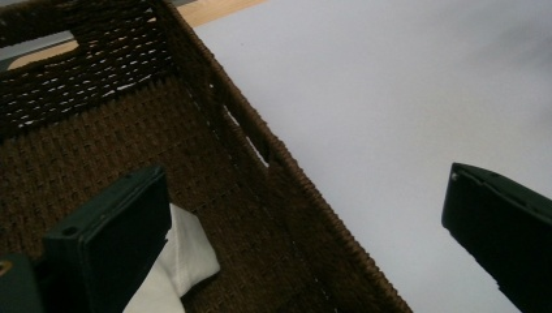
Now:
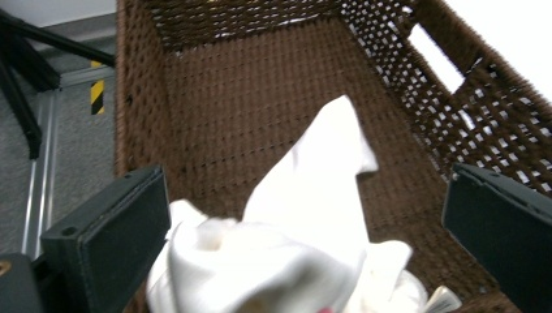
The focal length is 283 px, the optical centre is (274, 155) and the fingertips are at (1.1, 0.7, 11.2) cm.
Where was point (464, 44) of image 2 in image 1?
[253, 131]
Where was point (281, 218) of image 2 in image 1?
out of view
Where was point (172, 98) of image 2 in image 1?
out of view
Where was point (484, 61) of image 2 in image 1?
[272, 154]
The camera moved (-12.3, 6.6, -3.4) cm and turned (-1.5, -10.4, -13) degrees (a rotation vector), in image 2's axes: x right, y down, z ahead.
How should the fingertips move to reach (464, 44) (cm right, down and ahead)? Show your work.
Same point in image 1: (253, 131)
Lens distortion: small
Corrected for the turn = (253, 131) rotated by (1.5, 10.4, 13) degrees = (311, 125)
Shift in x = 311 - 464 = -153 px
Pixels from centre = 311 - 274 = 37 px
Depth = (focal length · move right - pixels from centre · move ahead) / shift = (283 · (-12.3) - 37 · (-3.4)) / (-153) = (-3480.9 - (-125.8)) / (-153) = -3355.1 / (-153) = 21.9 cm
Right of the camera = (x - centre x) · depth / focal length = (464 - 274) · 21.9 / 283 = 14.7 cm
Down from the camera = (y - centre y) · depth / focal length = (44 - 155) · 21.9 / 283 = -8.6 cm
Offset = (right, down, depth) - fingertips = (14.7, -8.6, 21.9) - (1.1, 0.7, 11.2) = (13.6, -9.3, 10.7) cm
Is that point where the fingertips would close? no
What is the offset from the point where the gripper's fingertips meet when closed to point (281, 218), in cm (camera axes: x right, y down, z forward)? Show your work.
Same point in image 1: out of view, so can't triangulate
Estimated depth ≈ 23.1 cm
Right of the camera = (x - centre x) · depth / focal length = (281 - 274) · 23.1 / 283 = 0.6 cm
Down from the camera = (y - centre y) · depth / focal length = (218 - 155) · 23.1 / 283 = 5.1 cm
Offset = (right, down, depth) - fingertips = (0.6, 5.1, 23.1) - (1.1, 0.7, 11.2) = (-0.5, 4.4, 11.9) cm
Is that point where the fingertips would close? no
